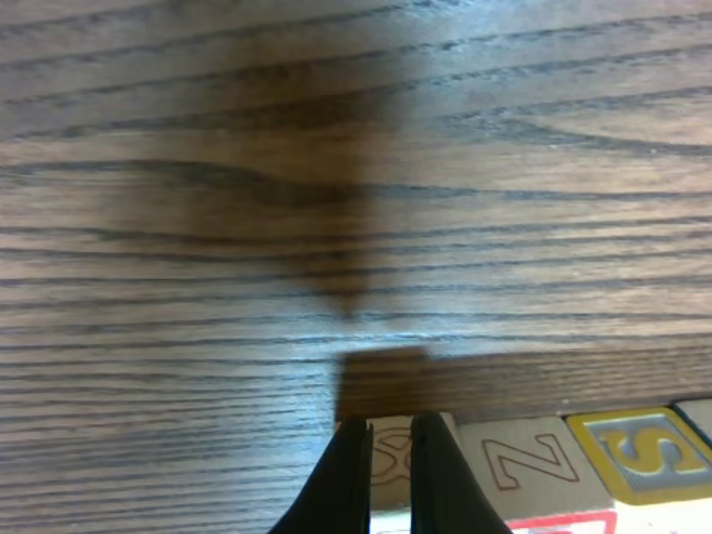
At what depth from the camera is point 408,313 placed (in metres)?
0.112

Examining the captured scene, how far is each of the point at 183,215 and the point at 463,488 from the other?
0.075 m

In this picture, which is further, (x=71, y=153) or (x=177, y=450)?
(x=177, y=450)

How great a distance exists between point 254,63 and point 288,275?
4.3 cm

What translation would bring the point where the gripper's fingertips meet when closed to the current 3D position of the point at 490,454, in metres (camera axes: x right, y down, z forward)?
(0.028, 0.011, 0.019)

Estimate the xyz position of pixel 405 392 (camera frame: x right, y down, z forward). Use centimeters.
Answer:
(1.3, 3.1, 12.0)

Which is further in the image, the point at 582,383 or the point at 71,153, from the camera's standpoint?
the point at 582,383

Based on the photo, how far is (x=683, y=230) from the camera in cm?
10.6

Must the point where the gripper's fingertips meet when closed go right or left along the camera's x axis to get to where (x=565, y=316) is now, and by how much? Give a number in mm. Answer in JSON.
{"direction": "right", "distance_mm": 46}

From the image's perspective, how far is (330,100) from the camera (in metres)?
0.094

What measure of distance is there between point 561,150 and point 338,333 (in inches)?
2.50

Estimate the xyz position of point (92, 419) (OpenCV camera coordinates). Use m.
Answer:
(-0.064, 0.037, 0.121)

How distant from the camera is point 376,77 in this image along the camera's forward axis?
0.093m

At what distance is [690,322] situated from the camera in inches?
4.53

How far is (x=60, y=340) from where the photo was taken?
0.369 ft

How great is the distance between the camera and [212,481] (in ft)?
0.425

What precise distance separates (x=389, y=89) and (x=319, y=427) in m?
0.083

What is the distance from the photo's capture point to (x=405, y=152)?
0.322 feet

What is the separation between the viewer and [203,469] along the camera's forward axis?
12.8cm

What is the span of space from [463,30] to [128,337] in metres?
0.097

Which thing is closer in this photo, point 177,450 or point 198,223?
point 198,223

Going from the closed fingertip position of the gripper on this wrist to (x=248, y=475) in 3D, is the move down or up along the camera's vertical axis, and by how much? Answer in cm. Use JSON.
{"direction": "down", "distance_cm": 2.1}

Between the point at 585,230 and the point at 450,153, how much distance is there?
0.119ft

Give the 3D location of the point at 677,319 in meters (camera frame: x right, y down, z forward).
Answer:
(0.080, 0.013, 0.115)

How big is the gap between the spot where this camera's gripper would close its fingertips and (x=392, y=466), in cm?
1.7
